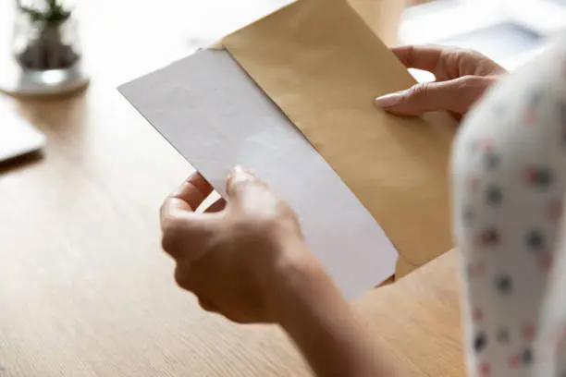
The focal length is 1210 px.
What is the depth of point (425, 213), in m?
0.772
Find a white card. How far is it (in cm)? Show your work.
Pixel: (266, 150)
Edge pixels: (161, 69), (391, 274)
Span in the image = √((391 - 161)² + (274 - 69)²) = 308 px
Physical span ≈ 19.5 cm
Distance from the camera = focal length · physical span / span in the image = 1210 · 19.5 / 308 = 76.6 cm
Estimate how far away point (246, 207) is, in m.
0.703
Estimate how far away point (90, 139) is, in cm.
103.4
